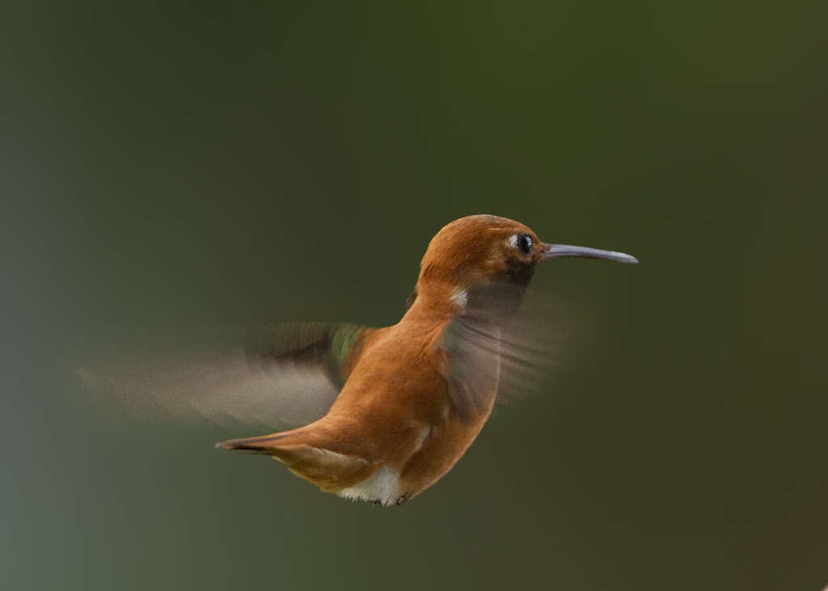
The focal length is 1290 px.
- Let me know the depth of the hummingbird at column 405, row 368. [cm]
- 21.5 cm.
